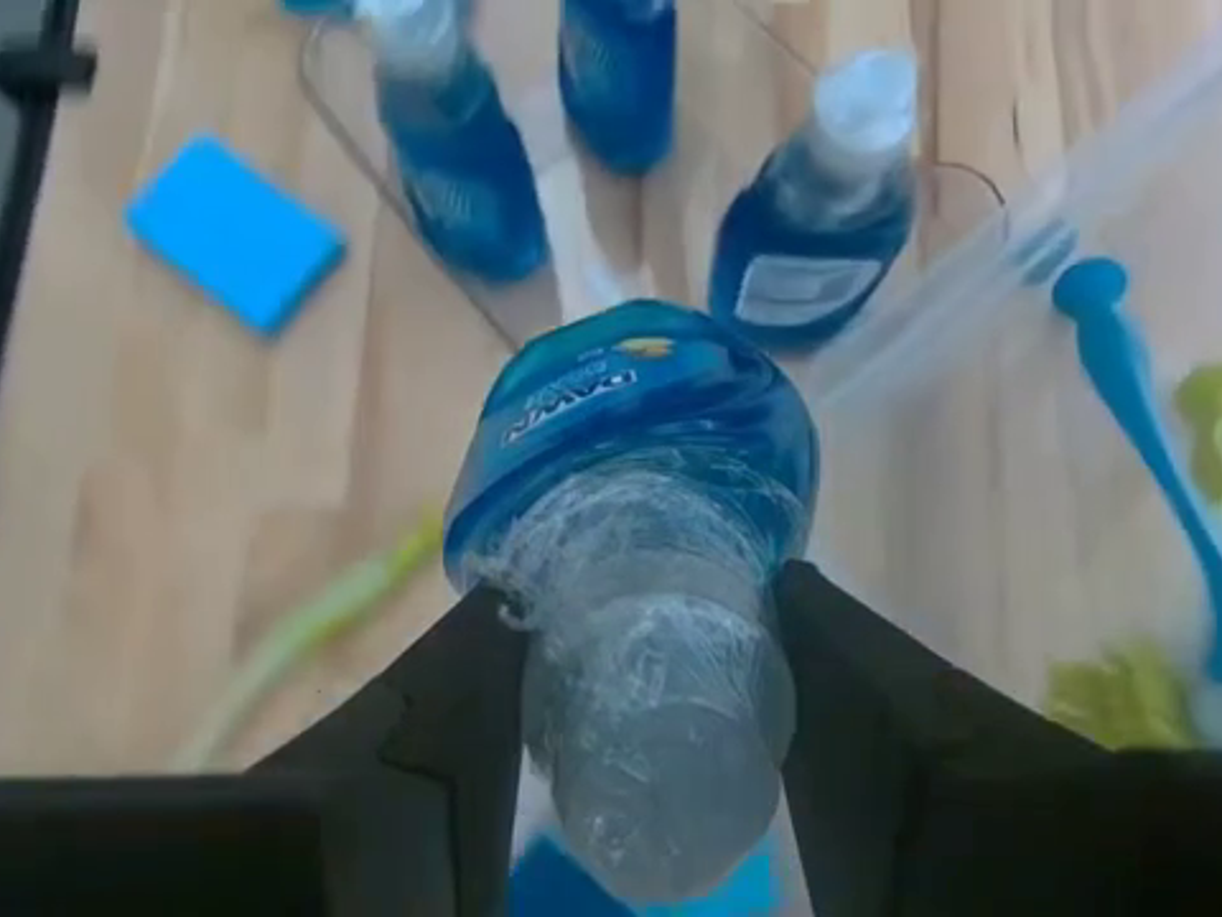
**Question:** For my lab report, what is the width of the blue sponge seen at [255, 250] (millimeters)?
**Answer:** 63 mm.

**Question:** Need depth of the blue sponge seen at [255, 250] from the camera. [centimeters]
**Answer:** 41.9 cm.

